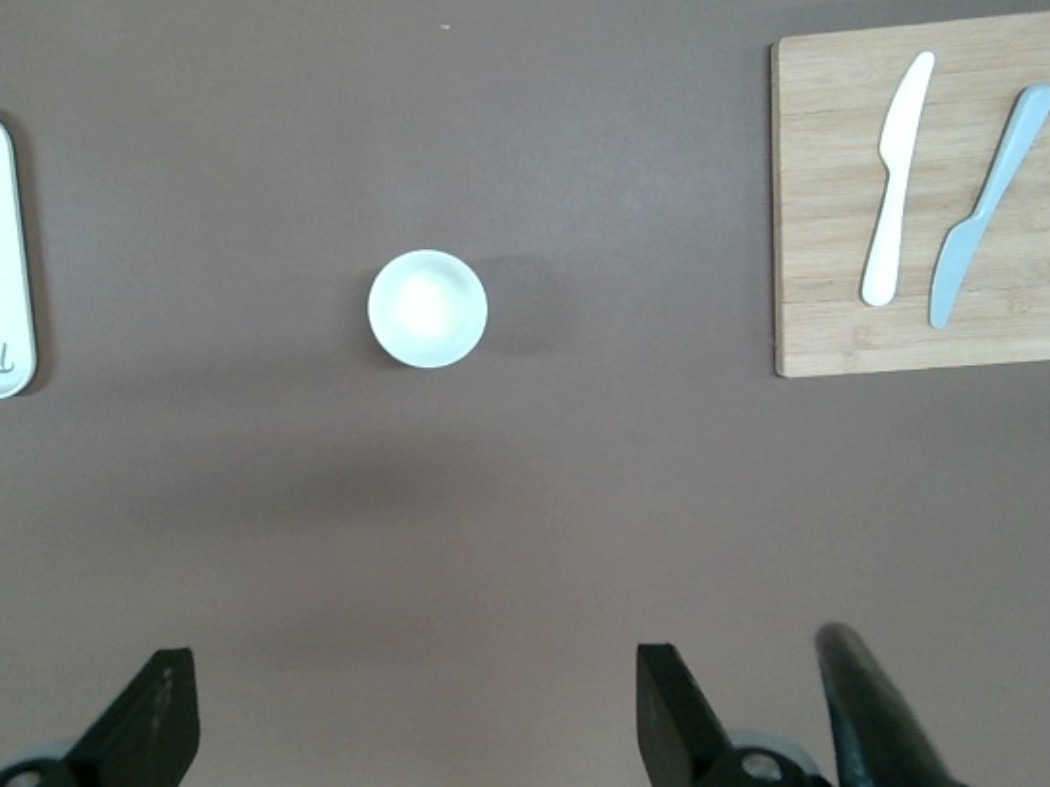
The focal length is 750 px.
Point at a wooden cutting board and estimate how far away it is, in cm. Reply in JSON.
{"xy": [836, 80], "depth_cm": 51.3}
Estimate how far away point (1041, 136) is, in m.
0.514
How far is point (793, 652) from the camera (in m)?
0.599
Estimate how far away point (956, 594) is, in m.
0.585
